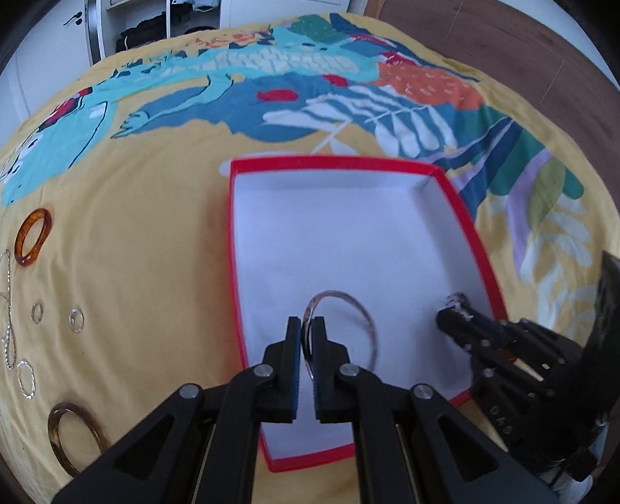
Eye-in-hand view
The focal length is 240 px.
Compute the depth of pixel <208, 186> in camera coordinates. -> 19.4 cm
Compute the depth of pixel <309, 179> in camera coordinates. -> 19.9 cm
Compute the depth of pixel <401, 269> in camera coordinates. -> 19.1 cm
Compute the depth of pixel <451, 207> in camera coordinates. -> 20.2 cm
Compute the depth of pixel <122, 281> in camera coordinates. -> 14.4 cm
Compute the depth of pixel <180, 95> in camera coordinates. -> 27.8 cm
